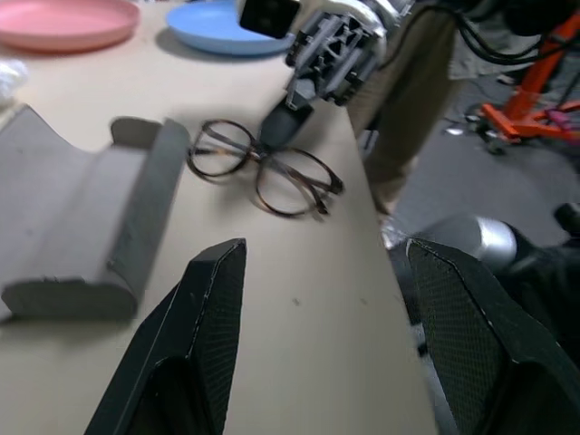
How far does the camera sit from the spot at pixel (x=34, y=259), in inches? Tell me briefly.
The spot at pixel (x=34, y=259) sits 7.6in from the camera.
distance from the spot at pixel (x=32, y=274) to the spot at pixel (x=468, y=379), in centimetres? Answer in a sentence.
A straight line from the spot at pixel (x=32, y=274) to the spot at pixel (x=468, y=379) would be 20.8cm long.
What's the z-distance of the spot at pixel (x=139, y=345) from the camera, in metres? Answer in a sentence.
From the viewpoint of this photo, the spot at pixel (x=139, y=345) is 0.063m away.
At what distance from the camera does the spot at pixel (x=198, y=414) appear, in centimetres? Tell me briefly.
The spot at pixel (x=198, y=414) sits 6.5cm from the camera.
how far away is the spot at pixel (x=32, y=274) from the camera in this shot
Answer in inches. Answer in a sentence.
From the viewpoint of this photo, the spot at pixel (x=32, y=274) is 7.4in away.
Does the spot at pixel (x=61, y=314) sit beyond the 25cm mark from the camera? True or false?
false
